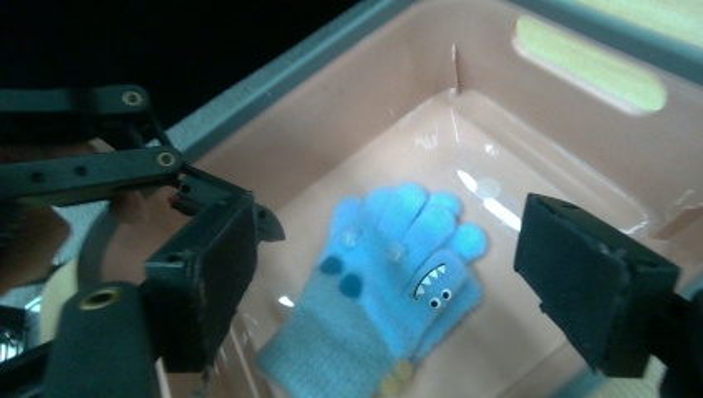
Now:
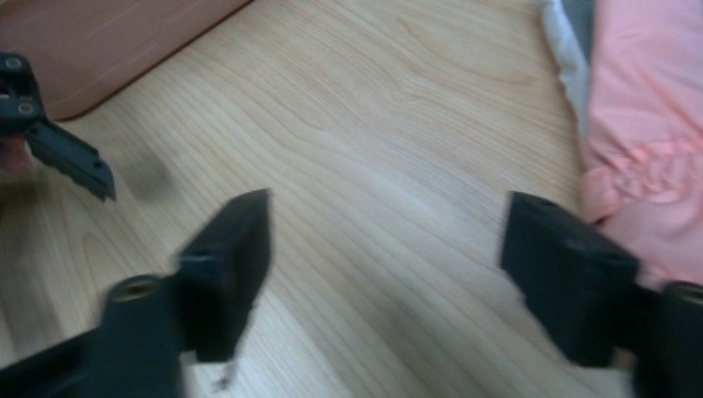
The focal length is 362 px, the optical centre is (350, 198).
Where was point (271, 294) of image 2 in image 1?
out of view
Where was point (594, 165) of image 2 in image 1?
out of view
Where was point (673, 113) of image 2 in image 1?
out of view
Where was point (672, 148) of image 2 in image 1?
out of view
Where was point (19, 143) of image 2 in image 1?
moved
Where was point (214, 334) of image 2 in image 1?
on the gripper
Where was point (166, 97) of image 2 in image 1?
out of view
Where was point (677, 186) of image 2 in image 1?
out of view
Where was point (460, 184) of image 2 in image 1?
out of view
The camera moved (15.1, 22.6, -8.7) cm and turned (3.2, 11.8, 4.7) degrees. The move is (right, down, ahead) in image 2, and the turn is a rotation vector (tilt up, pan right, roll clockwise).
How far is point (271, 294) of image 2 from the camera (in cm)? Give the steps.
Match in image 1: out of view, so can't triangulate
Depth by eye ≈ 15.7 cm
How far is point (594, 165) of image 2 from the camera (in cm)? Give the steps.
Match in image 1: out of view, so can't triangulate
Depth by eye ≈ 13.6 cm
